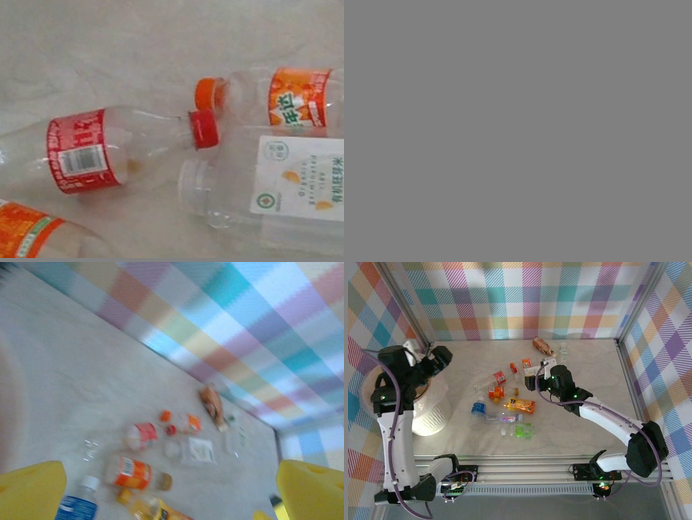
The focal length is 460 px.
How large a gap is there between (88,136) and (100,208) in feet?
0.217

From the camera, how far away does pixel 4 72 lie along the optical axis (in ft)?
1.672

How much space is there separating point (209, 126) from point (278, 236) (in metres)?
0.101

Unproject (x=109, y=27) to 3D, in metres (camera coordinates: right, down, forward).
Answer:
(-0.069, -0.113, 0.517)

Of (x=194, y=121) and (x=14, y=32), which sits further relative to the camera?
(x=14, y=32)

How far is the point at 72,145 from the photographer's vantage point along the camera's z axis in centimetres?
34.4

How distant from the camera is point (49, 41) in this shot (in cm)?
52.5

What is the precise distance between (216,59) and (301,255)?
0.684 ft

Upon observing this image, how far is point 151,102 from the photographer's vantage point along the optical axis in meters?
0.433

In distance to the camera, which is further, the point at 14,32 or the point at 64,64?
the point at 14,32

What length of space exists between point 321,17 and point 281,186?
231 millimetres

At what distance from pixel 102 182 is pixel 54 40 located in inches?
9.26

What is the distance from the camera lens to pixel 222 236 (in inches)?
13.32

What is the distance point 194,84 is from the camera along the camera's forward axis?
0.436 m

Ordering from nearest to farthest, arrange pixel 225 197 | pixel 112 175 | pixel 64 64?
pixel 225 197
pixel 112 175
pixel 64 64

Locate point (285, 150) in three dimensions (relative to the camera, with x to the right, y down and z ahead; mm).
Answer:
(76, 14, 310)

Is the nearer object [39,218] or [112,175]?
[39,218]

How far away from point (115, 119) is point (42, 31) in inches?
9.62

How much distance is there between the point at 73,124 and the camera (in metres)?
0.353

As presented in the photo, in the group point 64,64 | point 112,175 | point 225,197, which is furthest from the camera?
point 64,64

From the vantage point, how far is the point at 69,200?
1.260 feet

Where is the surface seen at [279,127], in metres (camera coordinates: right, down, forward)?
(0.078, -0.001, 0.332)

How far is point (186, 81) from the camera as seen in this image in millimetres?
440
